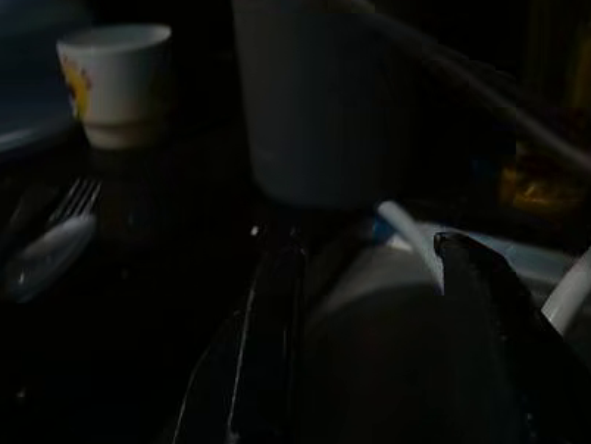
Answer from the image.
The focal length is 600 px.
Could you estimate how far the spot at column 325, row 277 is from the camera (millimeters)?
Depth: 334 millimeters.
Is it the spot at column 293, row 119 or the spot at column 446, row 263 that's farther from the camera?
The spot at column 293, row 119 is farther.
Depth estimate for the spot at column 360, row 315, please. Use millimeters.
323 millimeters, roughly.
closer one? the spot at column 369, row 225 / the spot at column 106, row 135
The spot at column 369, row 225 is nearer the lens.
distance camera the spot at column 388, row 228
Use millimeters.
It's 364 millimeters away.
